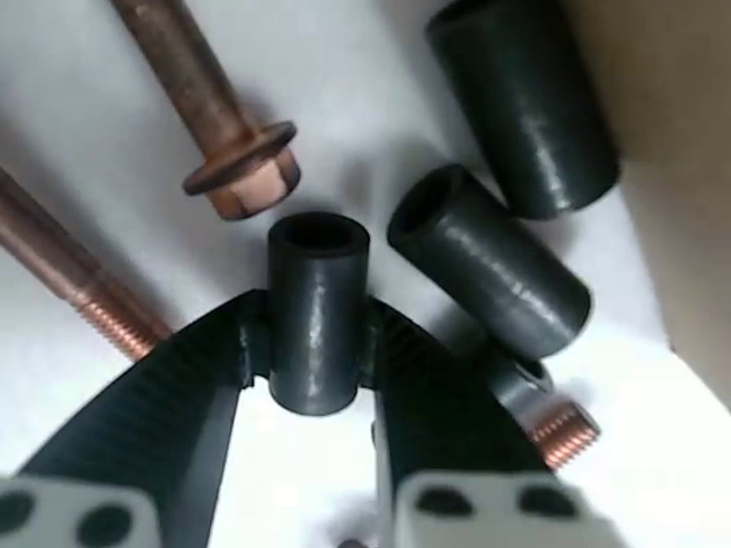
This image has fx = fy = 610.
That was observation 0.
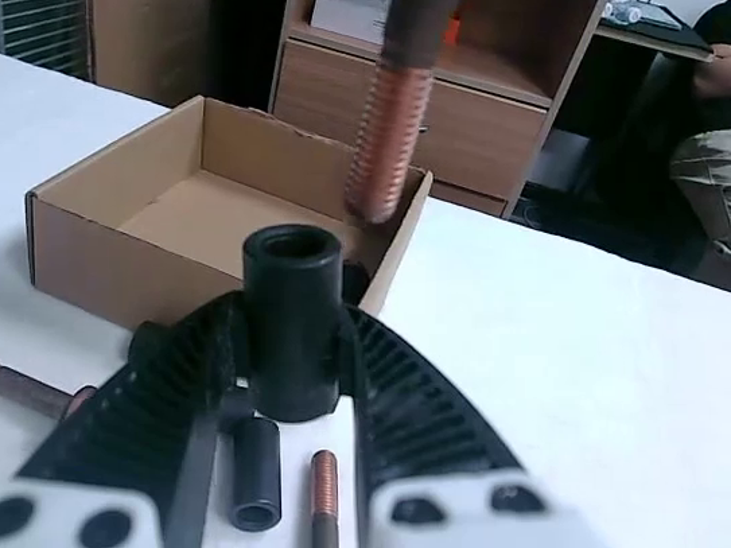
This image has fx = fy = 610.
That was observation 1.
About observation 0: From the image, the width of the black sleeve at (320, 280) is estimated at 0.7 inches.
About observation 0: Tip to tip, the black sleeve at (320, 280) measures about 1.5 inches.
